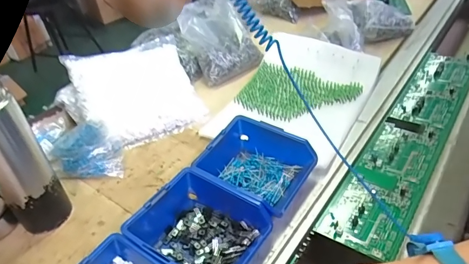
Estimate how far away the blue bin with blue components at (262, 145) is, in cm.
49.7
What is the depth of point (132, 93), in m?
0.639
